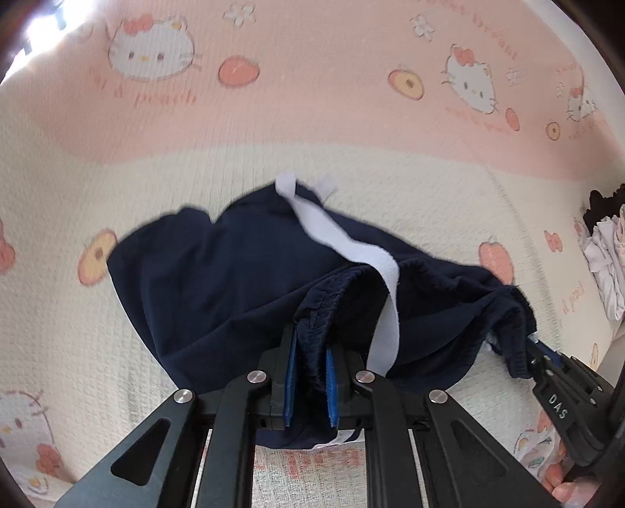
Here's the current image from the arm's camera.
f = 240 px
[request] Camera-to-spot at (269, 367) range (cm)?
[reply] 8.0 cm
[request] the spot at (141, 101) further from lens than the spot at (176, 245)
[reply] yes
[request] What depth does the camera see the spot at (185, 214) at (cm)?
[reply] 16.3 cm
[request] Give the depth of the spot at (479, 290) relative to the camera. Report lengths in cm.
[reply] 13.1 cm
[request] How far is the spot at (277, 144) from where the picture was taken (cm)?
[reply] 23.4 cm
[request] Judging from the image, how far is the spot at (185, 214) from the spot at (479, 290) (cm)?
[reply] 21.8 cm
